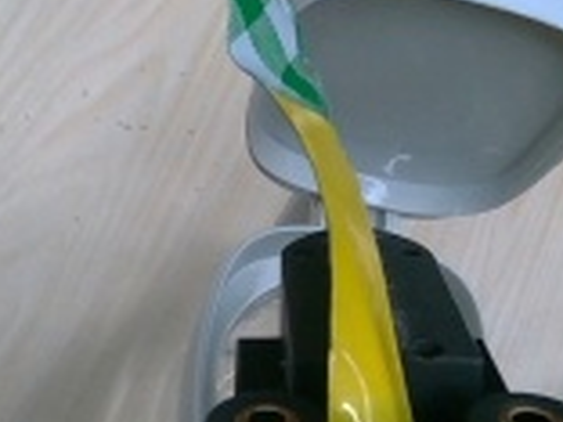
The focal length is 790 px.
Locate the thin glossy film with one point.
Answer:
(355, 337)

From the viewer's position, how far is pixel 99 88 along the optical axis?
13.14 inches

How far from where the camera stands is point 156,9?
35.8 cm

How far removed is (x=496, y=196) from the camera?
0.21 metres

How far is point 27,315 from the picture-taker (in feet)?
0.94

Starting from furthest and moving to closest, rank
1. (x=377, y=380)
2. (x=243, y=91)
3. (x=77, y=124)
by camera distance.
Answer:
(x=243, y=91) → (x=77, y=124) → (x=377, y=380)

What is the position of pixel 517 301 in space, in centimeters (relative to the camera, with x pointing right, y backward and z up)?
(10.1, -33.2, -3.9)

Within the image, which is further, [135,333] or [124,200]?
[124,200]

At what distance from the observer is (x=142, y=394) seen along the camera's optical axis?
0.28m

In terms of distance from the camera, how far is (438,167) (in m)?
0.21

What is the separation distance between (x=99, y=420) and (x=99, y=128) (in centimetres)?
12.0

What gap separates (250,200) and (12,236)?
0.10 metres

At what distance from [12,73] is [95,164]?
0.05 meters

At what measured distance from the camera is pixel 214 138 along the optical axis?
335mm

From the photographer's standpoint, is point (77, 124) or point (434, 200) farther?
point (77, 124)

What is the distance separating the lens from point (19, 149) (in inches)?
12.34

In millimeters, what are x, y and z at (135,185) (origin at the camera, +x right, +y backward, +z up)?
(-59, -317, 10)

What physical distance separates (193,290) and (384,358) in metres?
0.23
